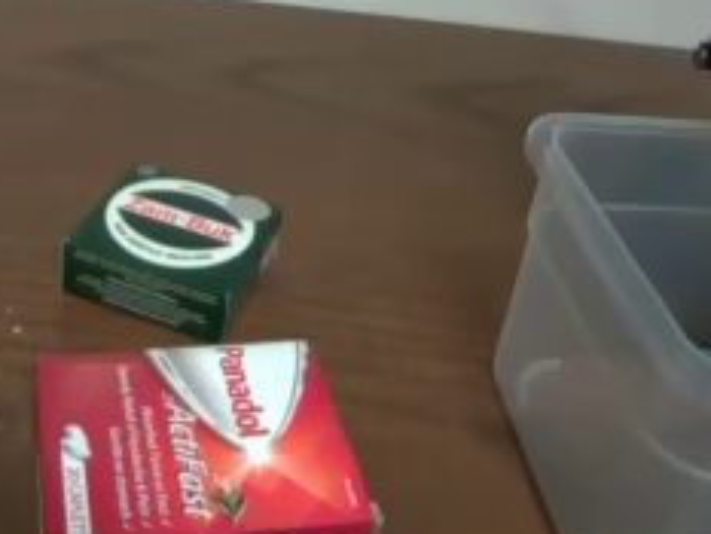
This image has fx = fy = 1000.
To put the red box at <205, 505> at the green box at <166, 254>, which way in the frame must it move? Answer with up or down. up
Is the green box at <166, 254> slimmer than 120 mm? yes
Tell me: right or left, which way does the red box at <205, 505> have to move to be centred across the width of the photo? right
